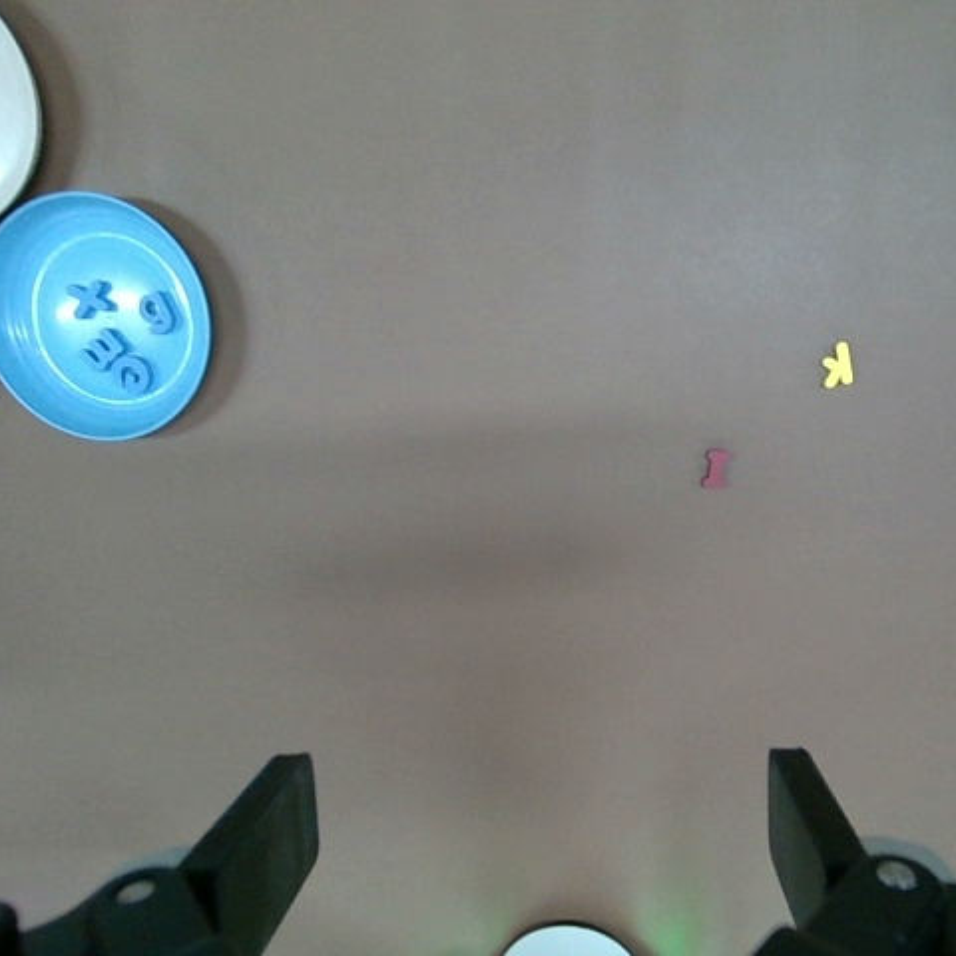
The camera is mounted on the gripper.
Operator: how wide the blue plate near [92, 307] is?
Robot: 20.0 cm
Operator: How far is the blue plate near [92, 307] from where the picture was taken?
Robot: 63.7 cm
